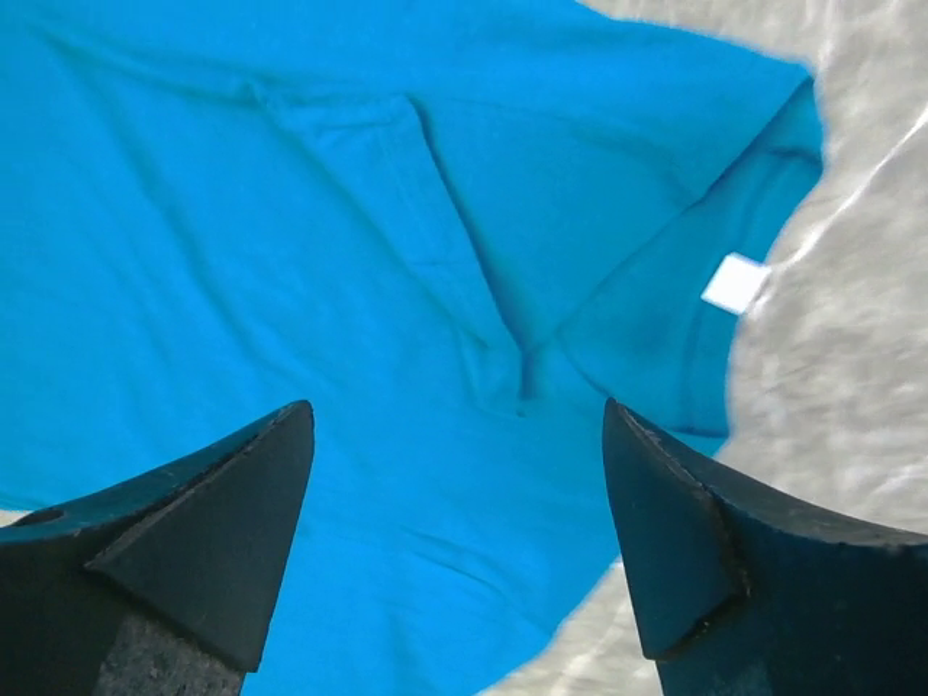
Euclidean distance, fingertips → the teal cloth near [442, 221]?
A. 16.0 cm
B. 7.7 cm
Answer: A. 16.0 cm
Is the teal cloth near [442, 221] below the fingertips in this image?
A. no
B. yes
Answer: A. no
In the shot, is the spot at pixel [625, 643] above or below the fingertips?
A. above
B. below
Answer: B. below
